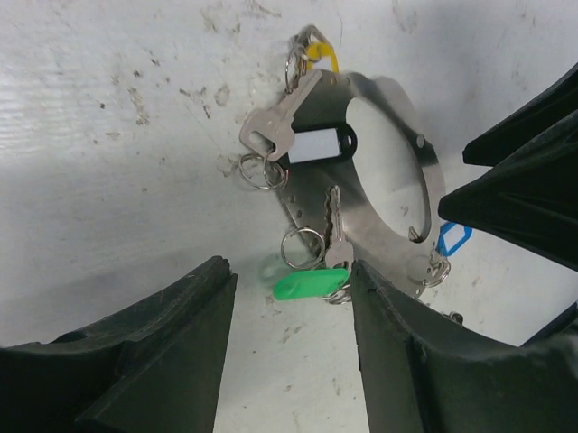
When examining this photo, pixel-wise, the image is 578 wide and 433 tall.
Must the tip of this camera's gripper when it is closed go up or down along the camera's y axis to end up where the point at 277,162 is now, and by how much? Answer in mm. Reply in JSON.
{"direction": "up", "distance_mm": 46}

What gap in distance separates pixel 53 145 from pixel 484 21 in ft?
1.004

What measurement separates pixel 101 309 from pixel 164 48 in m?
0.113

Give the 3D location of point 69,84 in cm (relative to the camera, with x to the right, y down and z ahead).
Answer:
(-8.2, -5.0, 15.0)

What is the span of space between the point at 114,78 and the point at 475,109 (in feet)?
0.853

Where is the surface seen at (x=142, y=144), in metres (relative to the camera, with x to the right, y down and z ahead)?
(-0.061, -0.030, 0.166)

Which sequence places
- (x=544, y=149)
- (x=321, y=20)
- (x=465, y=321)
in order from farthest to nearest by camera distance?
(x=465, y=321) > (x=321, y=20) > (x=544, y=149)

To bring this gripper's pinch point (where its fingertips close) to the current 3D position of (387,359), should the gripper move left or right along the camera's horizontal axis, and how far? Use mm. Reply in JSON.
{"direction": "right", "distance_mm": 20}

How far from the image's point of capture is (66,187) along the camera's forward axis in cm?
15.2

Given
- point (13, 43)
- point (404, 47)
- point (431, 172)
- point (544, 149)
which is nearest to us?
point (13, 43)

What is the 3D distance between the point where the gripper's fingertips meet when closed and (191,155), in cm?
7.0

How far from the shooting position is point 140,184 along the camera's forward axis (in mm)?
168

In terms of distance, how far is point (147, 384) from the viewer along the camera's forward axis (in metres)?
0.071

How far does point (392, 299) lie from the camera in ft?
0.325

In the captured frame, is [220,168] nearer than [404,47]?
Yes

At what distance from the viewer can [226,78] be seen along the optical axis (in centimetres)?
18.4

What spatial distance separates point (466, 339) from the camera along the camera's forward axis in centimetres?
7.2

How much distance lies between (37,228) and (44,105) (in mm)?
46

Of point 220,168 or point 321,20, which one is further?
point 321,20

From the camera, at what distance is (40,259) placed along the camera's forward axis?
0.492ft

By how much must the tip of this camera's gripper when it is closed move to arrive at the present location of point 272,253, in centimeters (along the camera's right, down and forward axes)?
(-0.9, 0.1, 5.9)

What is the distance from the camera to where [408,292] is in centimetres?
27.6

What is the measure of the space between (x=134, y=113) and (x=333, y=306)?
0.501ft

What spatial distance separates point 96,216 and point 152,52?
7.2 cm

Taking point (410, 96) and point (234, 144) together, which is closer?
point (234, 144)

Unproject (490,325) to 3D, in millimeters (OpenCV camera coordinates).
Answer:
(187, 101, 352)

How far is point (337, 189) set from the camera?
0.751 ft
